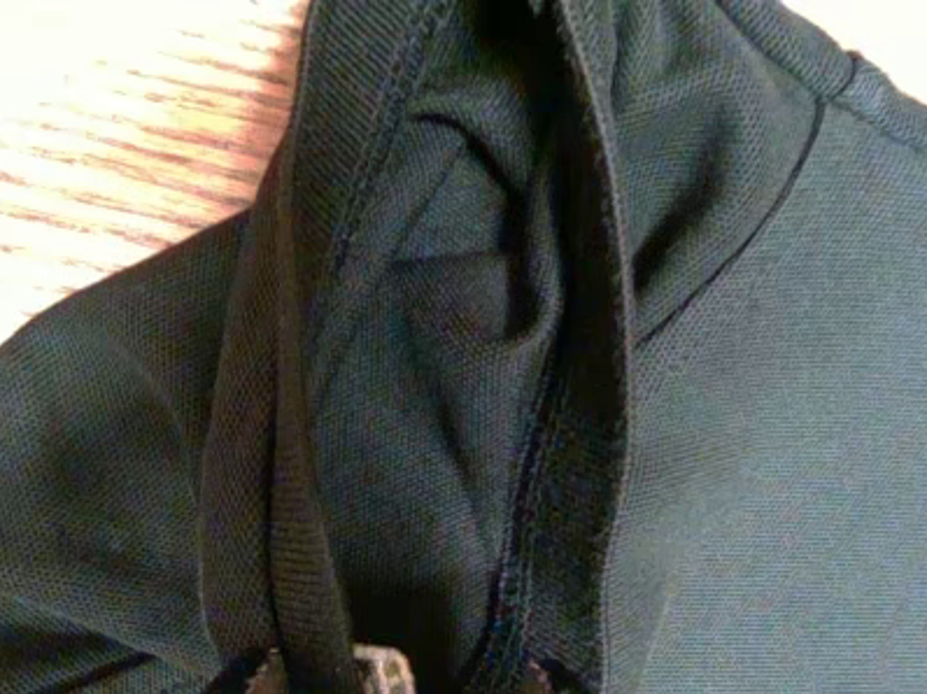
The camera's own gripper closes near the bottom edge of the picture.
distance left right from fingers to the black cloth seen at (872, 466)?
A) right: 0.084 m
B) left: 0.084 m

A

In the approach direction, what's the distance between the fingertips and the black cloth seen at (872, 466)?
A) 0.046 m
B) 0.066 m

A

